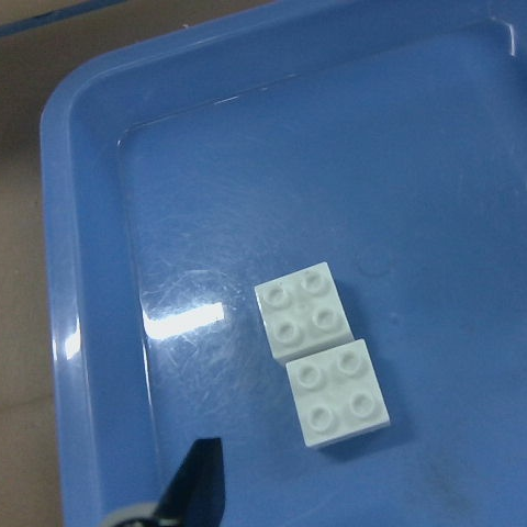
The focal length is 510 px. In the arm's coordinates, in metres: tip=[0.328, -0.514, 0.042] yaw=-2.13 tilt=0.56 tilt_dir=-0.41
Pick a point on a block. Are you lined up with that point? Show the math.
Block: at (337, 394)
Spot straight below the gripper: (380, 457)
Error right in the image ≈ -0.014 m
Error up in the image ≈ 0.021 m
Image right, in the arm's axes = (cos(yaw), sin(yaw)) = (cos(-2.13), sin(-2.13)) = (-0.531, -0.848)
Image up, in the arm's axes = (-sin(yaw), cos(yaw)) = (0.848, -0.531)
Move = error right · image right + error up · image up = -0.014 · (-0.531, -0.848) + 0.021 · (0.848, -0.531) = (0.025, 0.001) m
New position = tip + move = (0.328, -0.514) + (0.025, 0.001) = (0.353, -0.513) m
Length of the move = √(0.025² + 0.001²) = 0.025 m
Lined up (within 0.02 m)? 0.025 ≥ 0.02, so no
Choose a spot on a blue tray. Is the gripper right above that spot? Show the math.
Blue tray: at (479, 156)
Spot straight below the gripper: (380, 457)
Error right in the image ≈ 0.053 m
Error up in the image ≈ 0.131 m
Image right, in the arm's axes = (cos(yaw), sin(yaw)) = (cos(-2.13), sin(-2.13)) = (-0.531, -0.848)
Image up, in the arm's axes = (-sin(yaw), cos(yaw)) = (0.848, -0.531)
Move = error right · image right + error up · image up = 0.053 · (-0.531, -0.848) + 0.131 · (0.848, -0.531) = (0.083, -0.115) m
New position = tip + move = (0.328, -0.514) + (0.083, -0.115) = (0.411, -0.629) m
Length of the move = √(0.083² + (-0.115)²) = 0.142 m
Lined up (within 0.02 m)? 0.142 ≥ 0.02, so no
